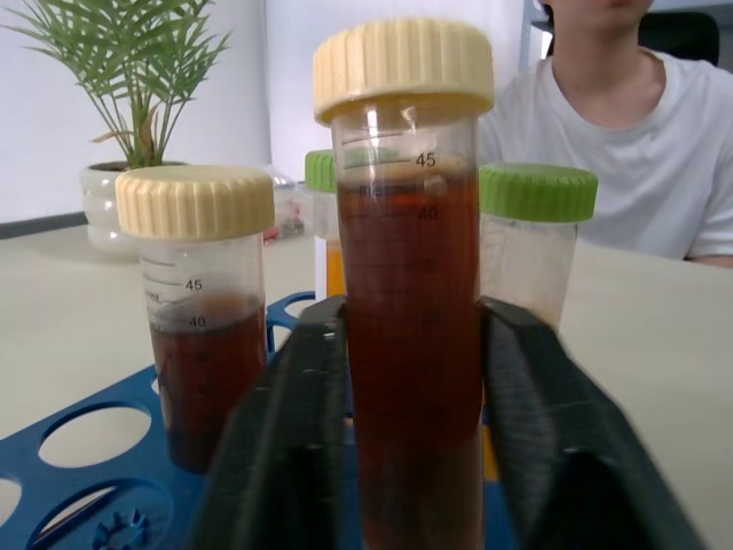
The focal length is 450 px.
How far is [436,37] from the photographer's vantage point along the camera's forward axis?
0.08 meters

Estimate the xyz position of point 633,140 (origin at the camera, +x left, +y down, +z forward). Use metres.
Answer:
(-0.377, -0.192, 0.627)

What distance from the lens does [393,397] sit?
0.298ft

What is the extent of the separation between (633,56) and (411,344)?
72.6 cm

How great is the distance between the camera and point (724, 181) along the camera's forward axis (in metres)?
0.60

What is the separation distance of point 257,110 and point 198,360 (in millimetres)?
908

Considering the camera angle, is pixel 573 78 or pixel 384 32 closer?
pixel 384 32

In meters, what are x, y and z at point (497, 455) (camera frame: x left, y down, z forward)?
(-0.024, 0.033, 0.083)

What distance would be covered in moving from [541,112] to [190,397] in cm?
70.5

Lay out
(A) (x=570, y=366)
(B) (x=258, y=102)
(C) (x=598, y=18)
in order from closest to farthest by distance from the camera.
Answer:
(A) (x=570, y=366)
(C) (x=598, y=18)
(B) (x=258, y=102)

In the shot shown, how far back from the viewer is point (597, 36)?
596 millimetres

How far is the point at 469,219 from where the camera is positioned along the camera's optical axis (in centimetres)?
9.0

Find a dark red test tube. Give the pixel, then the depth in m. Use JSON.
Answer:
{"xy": [409, 343], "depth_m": 0.088}

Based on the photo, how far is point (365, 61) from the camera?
0.256ft

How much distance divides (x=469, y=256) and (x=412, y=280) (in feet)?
0.04

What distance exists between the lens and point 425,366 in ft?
0.29

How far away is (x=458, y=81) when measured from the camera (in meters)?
0.08

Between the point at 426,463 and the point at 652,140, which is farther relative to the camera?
the point at 652,140
